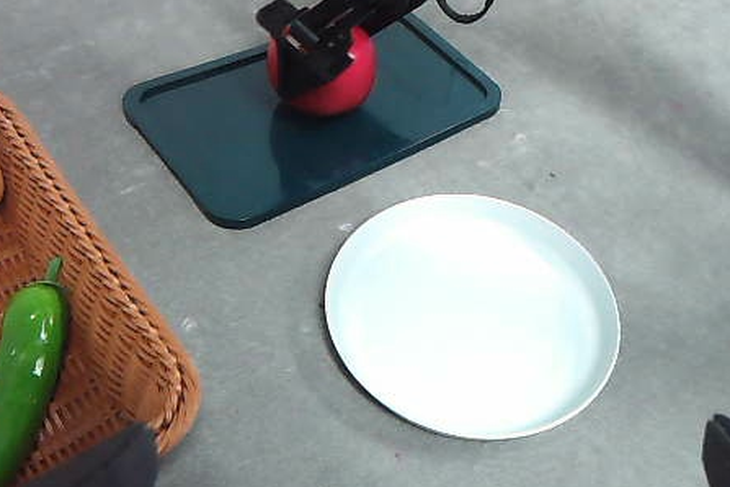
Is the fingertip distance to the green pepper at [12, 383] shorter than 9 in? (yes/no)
no

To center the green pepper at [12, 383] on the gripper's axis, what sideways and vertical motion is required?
left: 8.3 in; down: 4.5 in

